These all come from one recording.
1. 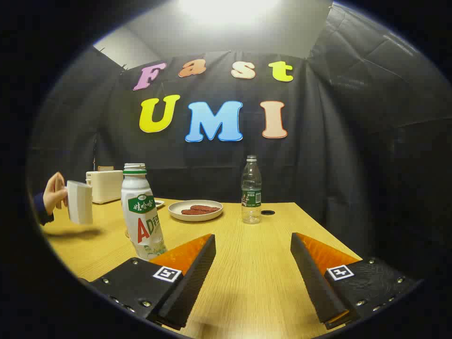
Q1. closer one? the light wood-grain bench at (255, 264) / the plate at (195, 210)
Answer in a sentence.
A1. Measured from the camera, the closer of the light wood-grain bench at (255, 264) and the plate at (195, 210) is the light wood-grain bench.

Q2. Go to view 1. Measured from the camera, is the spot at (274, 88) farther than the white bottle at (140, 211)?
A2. Yes

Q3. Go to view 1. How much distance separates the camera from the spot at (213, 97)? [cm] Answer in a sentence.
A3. The z-distance from the camera to the spot at (213, 97) is 91.0 cm.

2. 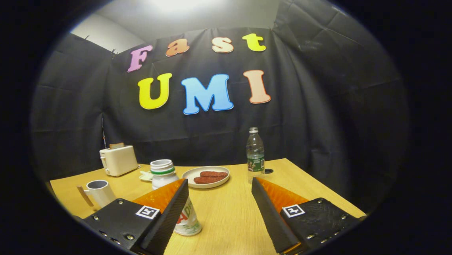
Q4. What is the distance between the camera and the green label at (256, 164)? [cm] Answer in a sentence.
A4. The range from the camera to the green label at (256, 164) is 41.8 cm.

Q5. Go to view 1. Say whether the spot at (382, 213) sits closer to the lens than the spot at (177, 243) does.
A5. No

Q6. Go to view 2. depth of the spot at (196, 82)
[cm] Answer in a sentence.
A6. Looking through the camera, the spot at (196, 82) is about 86.9 cm away.

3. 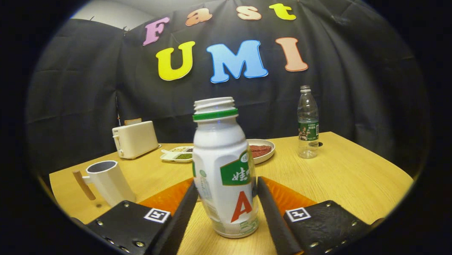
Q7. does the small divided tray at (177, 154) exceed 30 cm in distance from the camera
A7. Yes

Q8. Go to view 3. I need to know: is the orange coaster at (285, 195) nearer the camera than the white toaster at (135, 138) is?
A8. Yes

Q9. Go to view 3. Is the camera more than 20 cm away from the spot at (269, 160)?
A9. Yes

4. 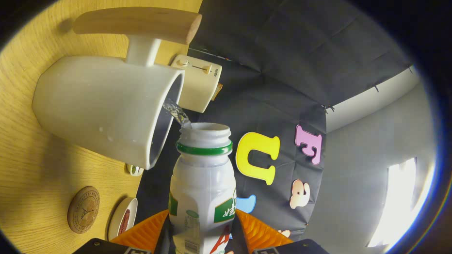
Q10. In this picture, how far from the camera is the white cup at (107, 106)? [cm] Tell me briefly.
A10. The white cup at (107, 106) sits 6.2 cm from the camera.

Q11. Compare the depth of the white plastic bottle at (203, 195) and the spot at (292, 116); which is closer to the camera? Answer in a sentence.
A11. Comparing the white plastic bottle at (203, 195) with the spot at (292, 116), the nearer to the camera is the white plastic bottle at (203, 195).

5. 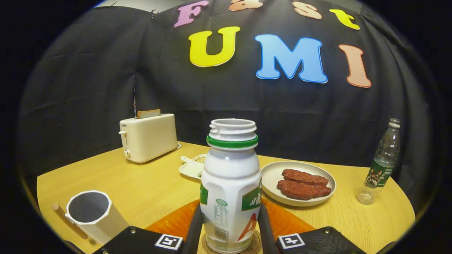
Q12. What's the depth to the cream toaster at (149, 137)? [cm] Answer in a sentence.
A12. Seen from the camera, the cream toaster at (149, 137) lies at a depth of 45.3 cm.

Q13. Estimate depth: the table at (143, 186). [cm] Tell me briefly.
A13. The table at (143, 186) is at a depth of 29.8 cm.

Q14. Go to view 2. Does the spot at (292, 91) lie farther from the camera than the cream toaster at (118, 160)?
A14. Yes

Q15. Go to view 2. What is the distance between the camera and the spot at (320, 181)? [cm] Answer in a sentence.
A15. The camera is separated from the spot at (320, 181) by 61.0 cm.

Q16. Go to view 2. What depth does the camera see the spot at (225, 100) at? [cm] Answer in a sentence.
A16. The distance between the lens and the spot at (225, 100) is 86.8 cm.

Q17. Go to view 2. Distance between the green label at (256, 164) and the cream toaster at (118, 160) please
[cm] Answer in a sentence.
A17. The distance separating the green label at (256, 164) and the cream toaster at (118, 160) is roughly 67.0 cm.

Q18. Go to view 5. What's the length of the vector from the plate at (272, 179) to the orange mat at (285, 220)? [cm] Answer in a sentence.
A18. Taking depth into account, the plate at (272, 179) and the orange mat at (285, 220) are 27.9 cm apart.

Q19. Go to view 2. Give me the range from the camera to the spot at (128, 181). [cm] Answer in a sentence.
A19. The camera is separated from the spot at (128, 181) by 43.3 cm.

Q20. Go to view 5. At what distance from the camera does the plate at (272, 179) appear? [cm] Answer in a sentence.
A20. The camera sees the plate at (272, 179) at a depth of 34.2 cm.

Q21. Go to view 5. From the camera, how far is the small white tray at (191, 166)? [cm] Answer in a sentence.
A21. The small white tray at (191, 166) sits 40.5 cm from the camera.

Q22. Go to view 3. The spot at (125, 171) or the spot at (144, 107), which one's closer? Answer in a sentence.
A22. Out of the spot at (144, 107) and the spot at (125, 171), closest to the camera is the spot at (125, 171).

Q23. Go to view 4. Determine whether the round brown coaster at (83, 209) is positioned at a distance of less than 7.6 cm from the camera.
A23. No

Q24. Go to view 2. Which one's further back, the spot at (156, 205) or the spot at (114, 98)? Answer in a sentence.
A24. Of the spot at (156, 205) and the spot at (114, 98), the more remote from the camera is the spot at (114, 98).

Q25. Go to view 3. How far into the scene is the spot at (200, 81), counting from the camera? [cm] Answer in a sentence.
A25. In camera coordinates, the spot at (200, 81) has a depth of 80.7 cm.

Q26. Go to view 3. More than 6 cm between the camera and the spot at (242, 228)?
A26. Yes

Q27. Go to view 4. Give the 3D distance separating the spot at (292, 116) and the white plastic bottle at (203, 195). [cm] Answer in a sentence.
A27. The 3D distance between the spot at (292, 116) and the white plastic bottle at (203, 195) comes to 117.0 cm.

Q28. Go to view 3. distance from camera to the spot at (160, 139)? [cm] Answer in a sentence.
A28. The distance from the camera to the spot at (160, 139) is 92.9 cm.

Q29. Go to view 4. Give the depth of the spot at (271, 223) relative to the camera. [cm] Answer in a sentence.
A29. Along the camera's viewing axis, the spot at (271, 223) is 82.1 cm out.

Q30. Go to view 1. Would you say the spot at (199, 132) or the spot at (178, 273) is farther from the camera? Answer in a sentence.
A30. Between the spot at (199, 132) and the spot at (178, 273), the one lying at greater depth is the spot at (199, 132).

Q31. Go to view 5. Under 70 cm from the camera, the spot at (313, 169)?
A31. Yes

